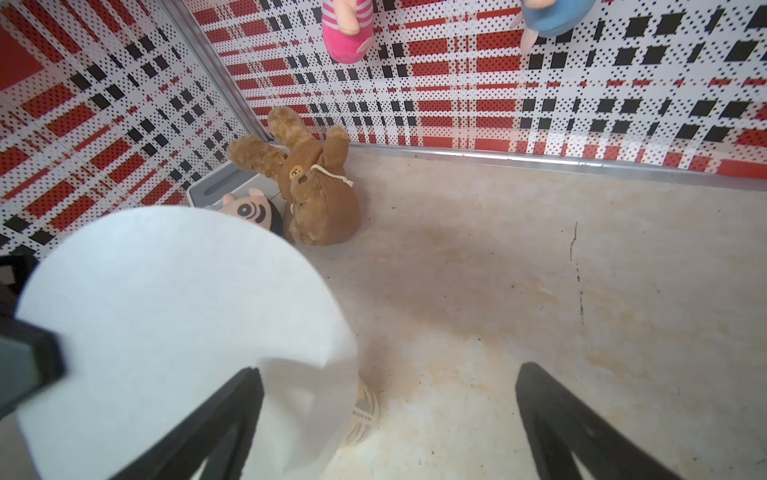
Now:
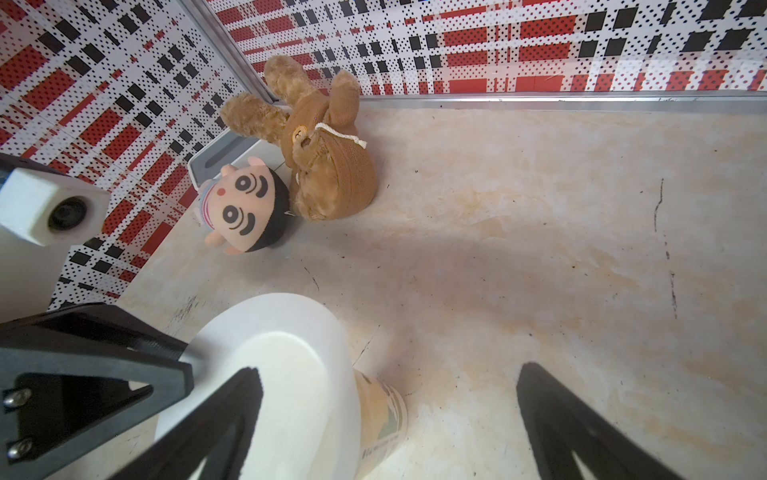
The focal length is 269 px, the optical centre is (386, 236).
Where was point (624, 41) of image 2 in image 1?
[550, 120]
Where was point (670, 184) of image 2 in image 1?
[582, 226]
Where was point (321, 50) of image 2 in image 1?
[317, 103]
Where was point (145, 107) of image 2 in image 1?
[153, 139]
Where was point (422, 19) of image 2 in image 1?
[401, 89]
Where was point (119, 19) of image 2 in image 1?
[142, 66]
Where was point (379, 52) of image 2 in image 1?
[366, 109]
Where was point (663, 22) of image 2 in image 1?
[574, 110]
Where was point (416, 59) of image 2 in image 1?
[396, 118]
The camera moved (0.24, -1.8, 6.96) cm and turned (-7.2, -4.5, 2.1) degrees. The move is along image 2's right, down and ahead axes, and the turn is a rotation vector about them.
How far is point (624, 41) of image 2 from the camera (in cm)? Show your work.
Match in image 1: (550, 120)
Lens distortion: small, but non-square pixels can throw off triangulation
Depth by eye ≈ 35.6 cm
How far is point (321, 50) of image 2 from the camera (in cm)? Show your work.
Match in image 1: (317, 103)
Lens distortion: small, but non-square pixels can throw off triangulation
Depth by eye ≈ 55.5 cm
